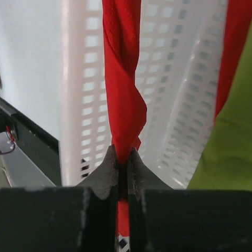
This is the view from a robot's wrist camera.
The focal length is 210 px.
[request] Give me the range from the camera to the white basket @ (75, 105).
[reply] about 14.8 centimetres
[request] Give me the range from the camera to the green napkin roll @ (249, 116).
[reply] about 12.5 centimetres
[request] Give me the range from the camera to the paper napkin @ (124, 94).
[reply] about 10.0 centimetres
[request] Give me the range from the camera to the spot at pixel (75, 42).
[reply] about 12.2 centimetres
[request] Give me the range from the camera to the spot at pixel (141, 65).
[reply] about 20.2 centimetres
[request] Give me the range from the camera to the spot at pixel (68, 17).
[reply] about 11.2 centimetres
